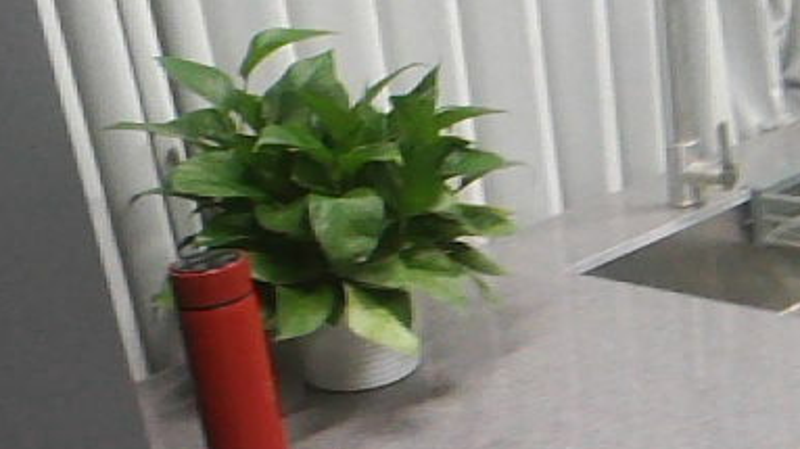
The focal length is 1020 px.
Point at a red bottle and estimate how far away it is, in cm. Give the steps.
Pixel: (209, 280)
Opposite edges: (195, 385), (273, 368)
Size in pixels = √((273 - 195)² + (385 - 368)²) = 80 px
True size ≈ 6.4 cm
Depth = focal length × true size / size in pixels = 1020 × 6.4 / 80 = 81.6 cm
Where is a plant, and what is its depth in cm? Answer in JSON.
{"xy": [312, 180], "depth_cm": 96.5}
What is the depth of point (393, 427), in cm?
98.3
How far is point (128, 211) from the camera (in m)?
1.145
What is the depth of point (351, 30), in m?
1.273
